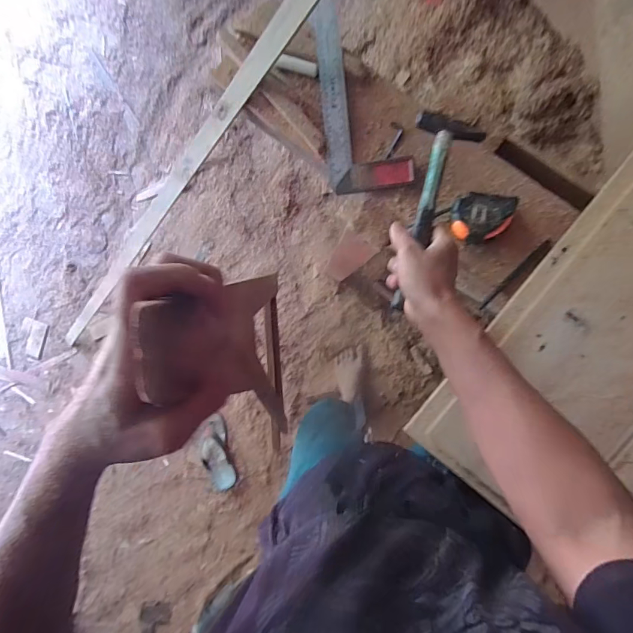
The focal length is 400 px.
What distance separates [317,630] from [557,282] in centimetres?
47.6

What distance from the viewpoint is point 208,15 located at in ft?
4.202

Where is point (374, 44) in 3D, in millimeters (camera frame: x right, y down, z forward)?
(164, -771, 1145)

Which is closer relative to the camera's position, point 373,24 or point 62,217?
point 373,24

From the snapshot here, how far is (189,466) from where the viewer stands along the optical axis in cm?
131.5

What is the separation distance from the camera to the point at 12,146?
1354mm

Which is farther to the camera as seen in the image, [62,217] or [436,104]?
[62,217]

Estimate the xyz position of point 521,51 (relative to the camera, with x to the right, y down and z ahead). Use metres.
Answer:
(0.529, -0.681, 1.041)

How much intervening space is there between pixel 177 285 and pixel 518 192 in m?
0.520

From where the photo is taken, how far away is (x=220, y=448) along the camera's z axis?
4.227ft

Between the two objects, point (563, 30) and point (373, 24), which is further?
point (373, 24)

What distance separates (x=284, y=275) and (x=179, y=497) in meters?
0.800

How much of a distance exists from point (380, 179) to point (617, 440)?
1.502 ft

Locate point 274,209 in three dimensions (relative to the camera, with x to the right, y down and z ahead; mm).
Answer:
(-132, -340, 1285)

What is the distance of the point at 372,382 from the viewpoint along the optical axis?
1283 millimetres

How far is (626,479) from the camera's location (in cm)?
49.6

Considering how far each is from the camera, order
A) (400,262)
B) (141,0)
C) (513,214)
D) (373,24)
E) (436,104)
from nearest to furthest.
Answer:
(400,262)
(513,214)
(436,104)
(373,24)
(141,0)

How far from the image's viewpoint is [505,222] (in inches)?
21.01

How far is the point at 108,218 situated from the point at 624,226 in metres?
1.404

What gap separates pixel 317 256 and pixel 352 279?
140 mm

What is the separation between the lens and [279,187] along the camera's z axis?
126.0 centimetres

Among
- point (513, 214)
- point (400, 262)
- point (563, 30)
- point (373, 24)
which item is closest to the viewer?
point (400, 262)

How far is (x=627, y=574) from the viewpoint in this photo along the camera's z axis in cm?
25.8
